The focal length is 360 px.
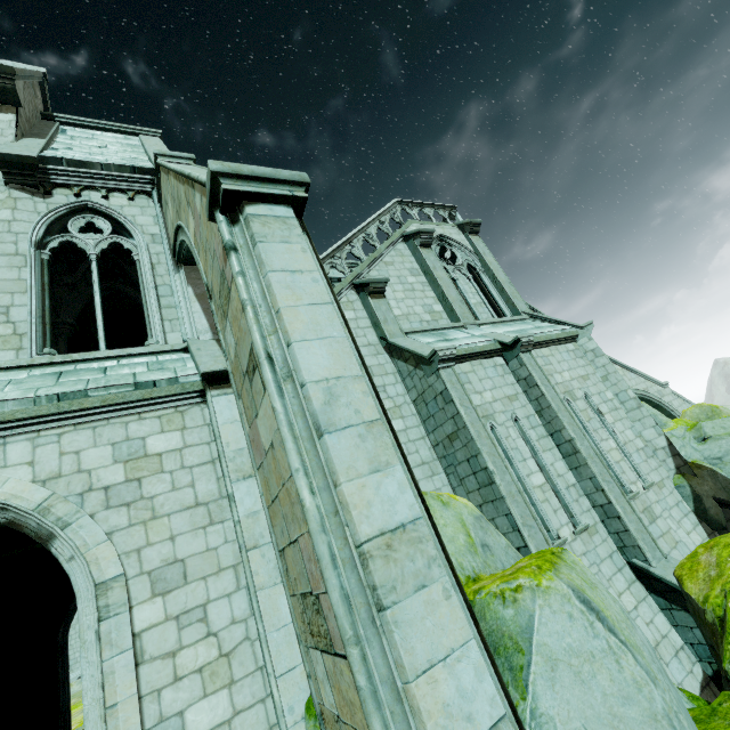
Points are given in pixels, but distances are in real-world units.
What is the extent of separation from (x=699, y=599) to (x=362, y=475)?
4764 mm

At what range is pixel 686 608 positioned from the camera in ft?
25.5

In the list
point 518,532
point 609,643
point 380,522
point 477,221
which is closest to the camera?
point 380,522

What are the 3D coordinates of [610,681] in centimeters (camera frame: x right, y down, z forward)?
(181, 233, 268)

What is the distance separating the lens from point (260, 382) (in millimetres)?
3262

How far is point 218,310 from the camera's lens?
457cm

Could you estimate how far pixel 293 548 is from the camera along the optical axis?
121 inches

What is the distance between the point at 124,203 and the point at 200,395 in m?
6.16

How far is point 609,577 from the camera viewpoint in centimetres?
828

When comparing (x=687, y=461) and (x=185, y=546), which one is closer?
(x=185, y=546)

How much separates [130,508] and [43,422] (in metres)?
1.84

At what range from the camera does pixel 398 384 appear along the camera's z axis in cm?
1028

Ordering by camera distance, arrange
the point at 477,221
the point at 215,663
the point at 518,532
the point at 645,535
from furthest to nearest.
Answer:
1. the point at 477,221
2. the point at 645,535
3. the point at 518,532
4. the point at 215,663

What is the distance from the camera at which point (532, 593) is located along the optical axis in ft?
9.83

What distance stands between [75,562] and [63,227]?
24.3 ft

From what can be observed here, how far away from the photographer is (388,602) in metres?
2.07

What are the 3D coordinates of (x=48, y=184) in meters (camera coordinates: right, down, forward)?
(-7.46, -4.26, 8.60)

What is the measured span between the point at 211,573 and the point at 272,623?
3.71 feet

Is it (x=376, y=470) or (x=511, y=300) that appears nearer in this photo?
(x=376, y=470)

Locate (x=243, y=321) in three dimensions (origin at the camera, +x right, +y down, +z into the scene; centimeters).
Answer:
(-116, -42, 350)

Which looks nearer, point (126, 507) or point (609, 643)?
point (609, 643)

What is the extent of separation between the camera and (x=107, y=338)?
1376cm

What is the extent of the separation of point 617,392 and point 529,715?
12137 mm
